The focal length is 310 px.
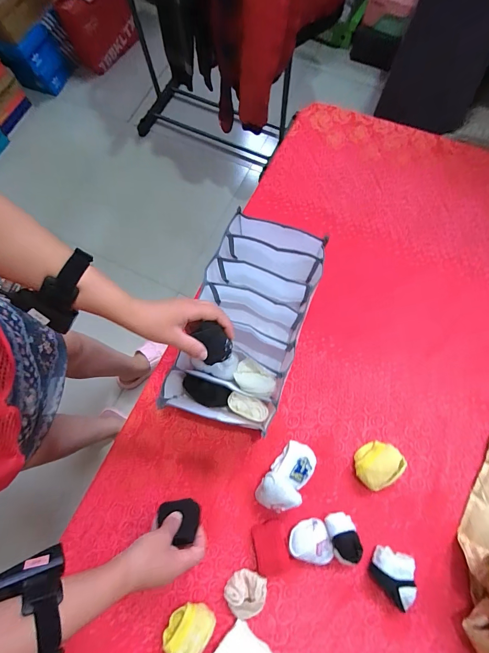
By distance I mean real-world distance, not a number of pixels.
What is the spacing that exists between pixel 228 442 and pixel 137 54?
158.3cm

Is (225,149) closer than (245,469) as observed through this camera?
No

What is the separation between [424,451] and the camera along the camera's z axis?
1.828ft

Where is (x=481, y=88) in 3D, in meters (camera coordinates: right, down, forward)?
(0.630, -0.630, 0.817)

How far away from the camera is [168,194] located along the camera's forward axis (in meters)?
1.378

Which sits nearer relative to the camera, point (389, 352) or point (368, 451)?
point (368, 451)

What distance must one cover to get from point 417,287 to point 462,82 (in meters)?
0.647

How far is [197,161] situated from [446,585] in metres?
1.483

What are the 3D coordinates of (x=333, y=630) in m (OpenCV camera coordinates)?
(0.143, 0.488, 0.495)

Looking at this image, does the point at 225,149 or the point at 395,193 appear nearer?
the point at 395,193

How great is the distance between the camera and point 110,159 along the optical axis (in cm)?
137.8

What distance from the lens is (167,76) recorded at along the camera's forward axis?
1.517 metres

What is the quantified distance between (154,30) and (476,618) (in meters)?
2.187

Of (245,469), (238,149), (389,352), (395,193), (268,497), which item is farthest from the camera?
(238,149)

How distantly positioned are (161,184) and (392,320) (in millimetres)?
1175

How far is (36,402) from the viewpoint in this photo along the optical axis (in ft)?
1.824

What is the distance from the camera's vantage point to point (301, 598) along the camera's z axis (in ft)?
1.673

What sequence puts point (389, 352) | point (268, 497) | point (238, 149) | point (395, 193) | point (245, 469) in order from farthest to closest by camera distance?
1. point (238, 149)
2. point (395, 193)
3. point (389, 352)
4. point (245, 469)
5. point (268, 497)

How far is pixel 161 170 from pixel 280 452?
128.5 cm

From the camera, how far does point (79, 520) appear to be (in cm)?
53.4

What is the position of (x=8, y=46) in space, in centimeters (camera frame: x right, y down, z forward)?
(-87.1, -102.9, 113.4)

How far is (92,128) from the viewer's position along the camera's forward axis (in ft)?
4.423

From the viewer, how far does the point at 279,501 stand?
1.627 ft
